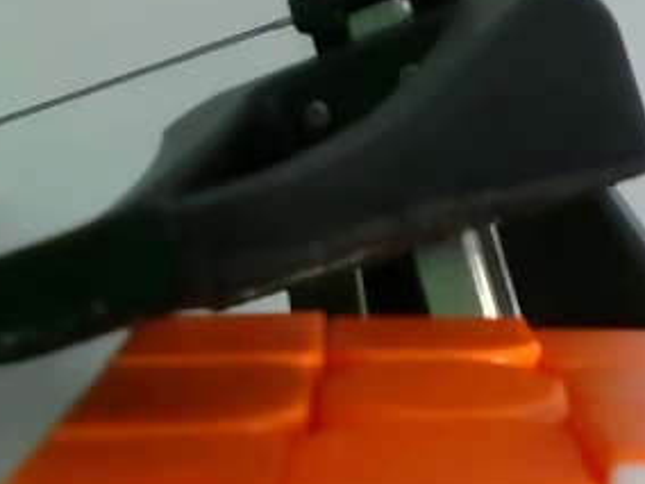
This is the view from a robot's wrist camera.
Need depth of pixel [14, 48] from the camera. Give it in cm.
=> 65.8cm
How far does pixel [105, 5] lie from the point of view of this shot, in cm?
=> 64.0cm
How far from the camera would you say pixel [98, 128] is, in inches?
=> 26.6in
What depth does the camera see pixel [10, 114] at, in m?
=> 0.677m
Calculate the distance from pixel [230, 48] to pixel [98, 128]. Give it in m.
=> 0.080m
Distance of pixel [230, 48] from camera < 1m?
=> yes
